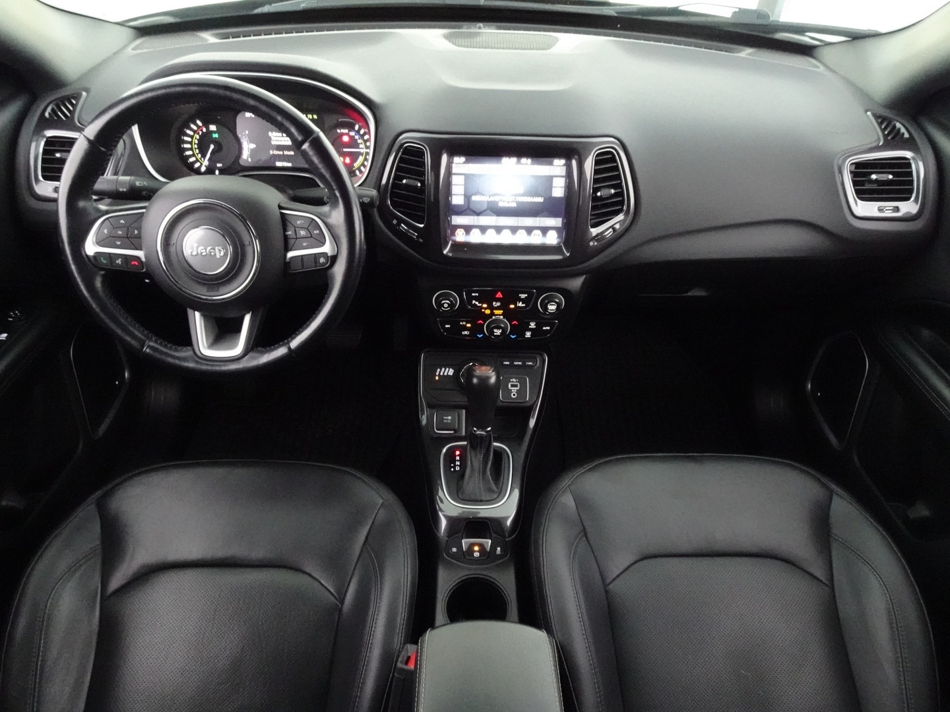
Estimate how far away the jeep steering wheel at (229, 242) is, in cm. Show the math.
Edges: (58, 225), (362, 225)
True size ≈ 38.6 cm
Apparent size = 362 − 58 = 304 px
Focal length ≈ 660 px
Distance from the camera = focal length × true size / apparent size = 660 × 38.6 / 304 = 83.8 cm
